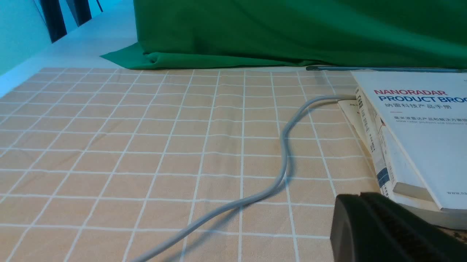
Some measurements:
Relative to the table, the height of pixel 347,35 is 2 inches.
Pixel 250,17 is 3 inches above the table.
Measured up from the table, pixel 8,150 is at 0 inches.
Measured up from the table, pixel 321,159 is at 0 inches.
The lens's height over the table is 9 inches.
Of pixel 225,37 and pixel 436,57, pixel 436,57 is lower.
